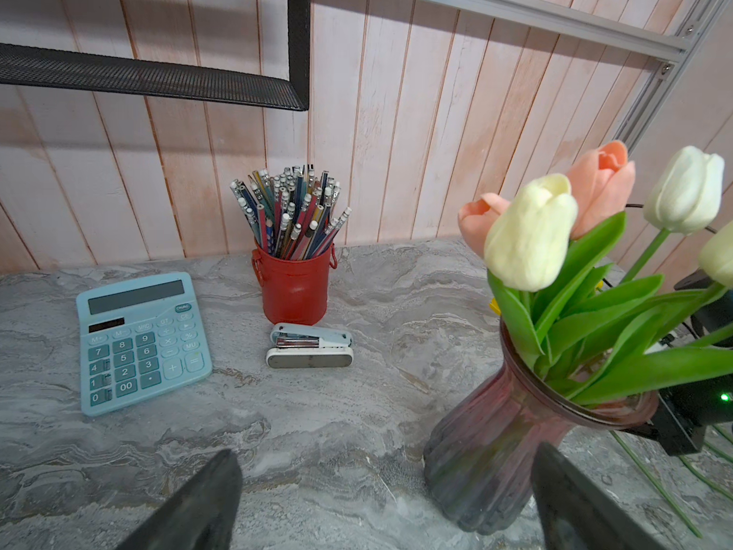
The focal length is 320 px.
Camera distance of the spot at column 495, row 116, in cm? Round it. Approx. 56cm.
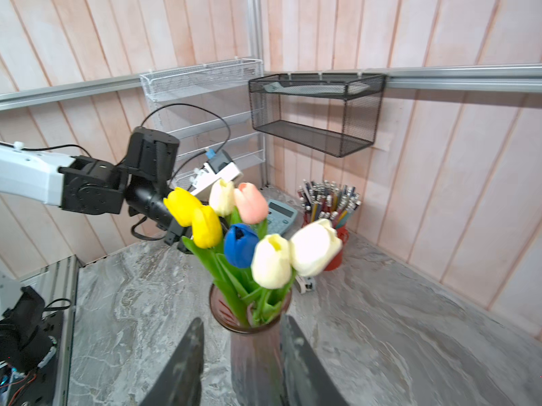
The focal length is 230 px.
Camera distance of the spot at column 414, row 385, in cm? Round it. Approx. 38cm.
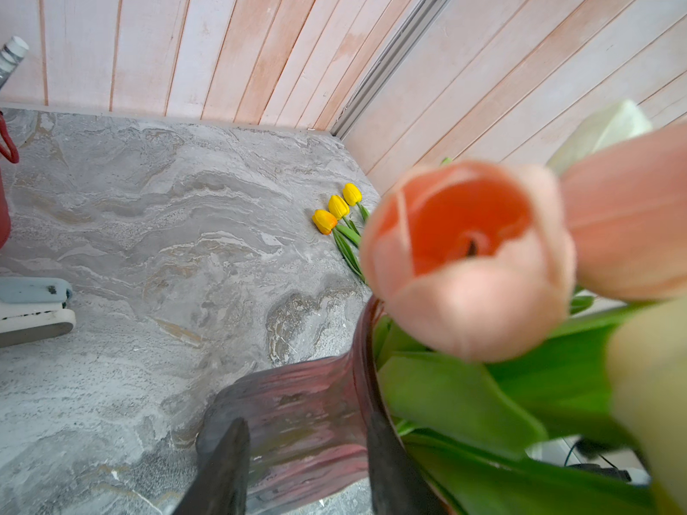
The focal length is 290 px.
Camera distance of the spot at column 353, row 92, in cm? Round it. Approx. 71cm.
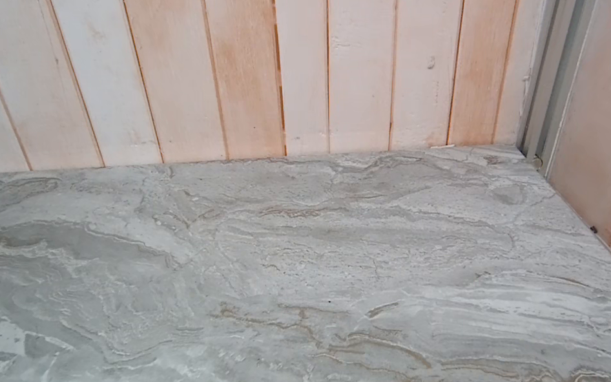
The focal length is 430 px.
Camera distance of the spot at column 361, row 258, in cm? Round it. Approx. 32cm.
